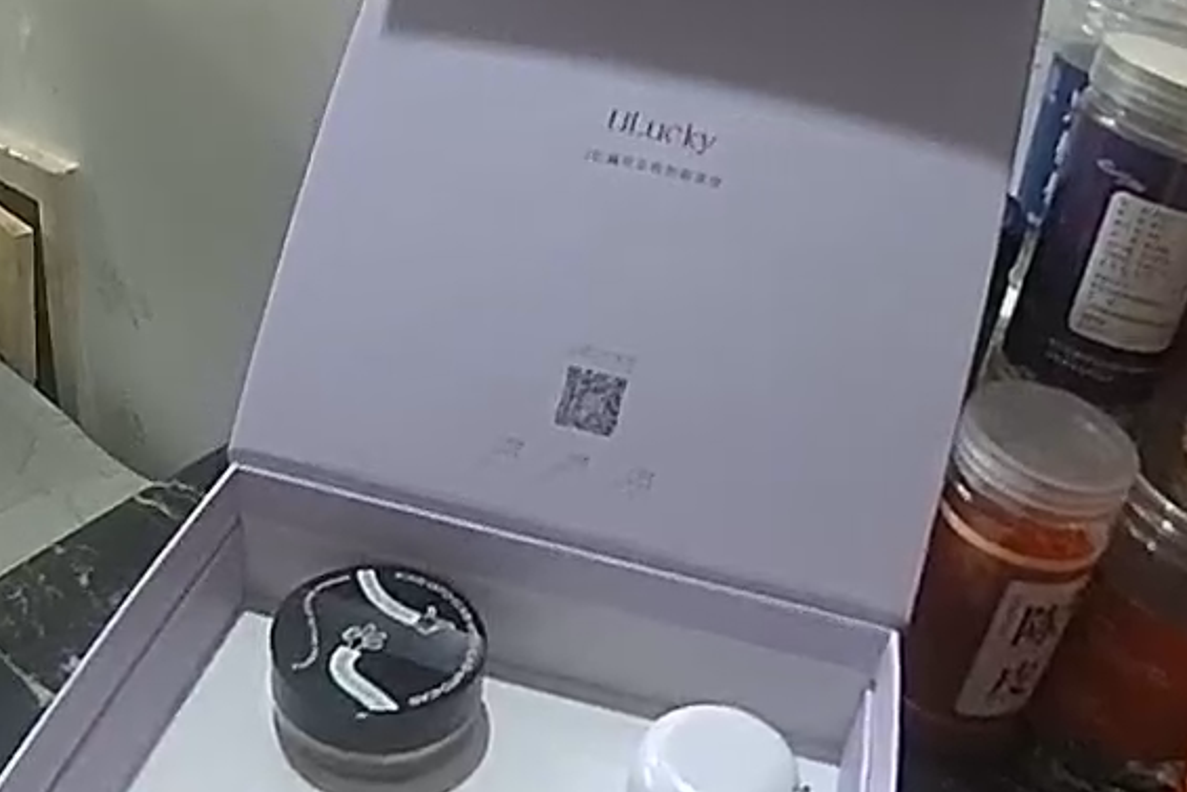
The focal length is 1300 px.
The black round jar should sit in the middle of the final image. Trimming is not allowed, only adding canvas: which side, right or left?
Left
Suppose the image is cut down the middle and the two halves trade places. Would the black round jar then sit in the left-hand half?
No
